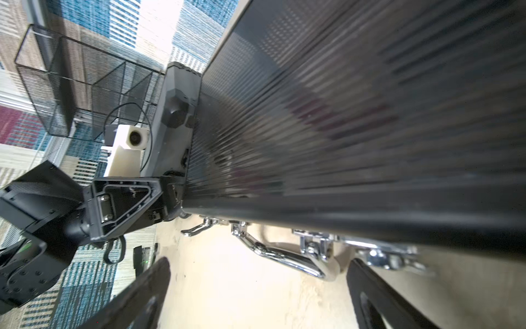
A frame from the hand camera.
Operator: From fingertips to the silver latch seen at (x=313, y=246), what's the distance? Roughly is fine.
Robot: 4 cm
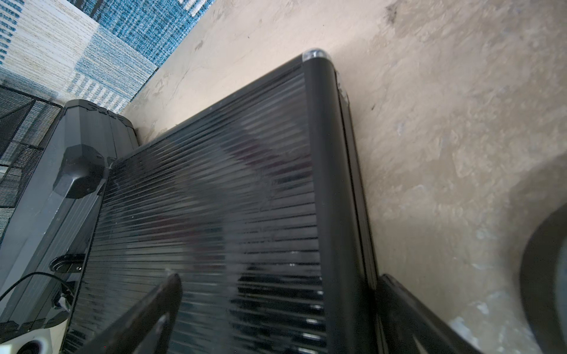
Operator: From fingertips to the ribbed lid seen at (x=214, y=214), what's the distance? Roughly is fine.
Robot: 8 cm
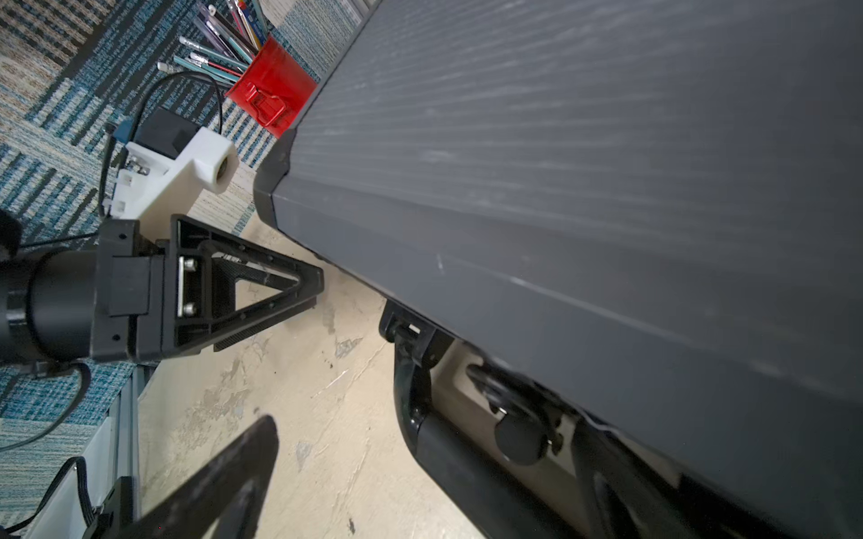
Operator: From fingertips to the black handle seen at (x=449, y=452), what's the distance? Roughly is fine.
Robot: 5 cm
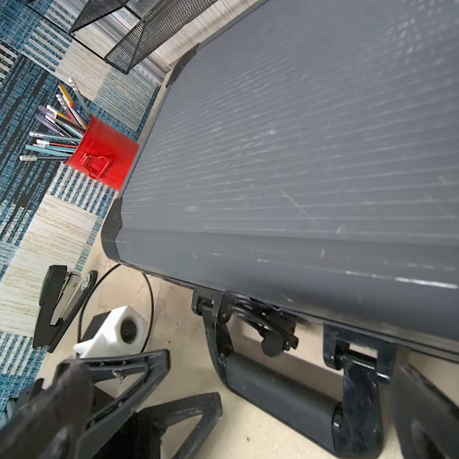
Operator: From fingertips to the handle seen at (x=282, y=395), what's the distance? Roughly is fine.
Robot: 11 cm
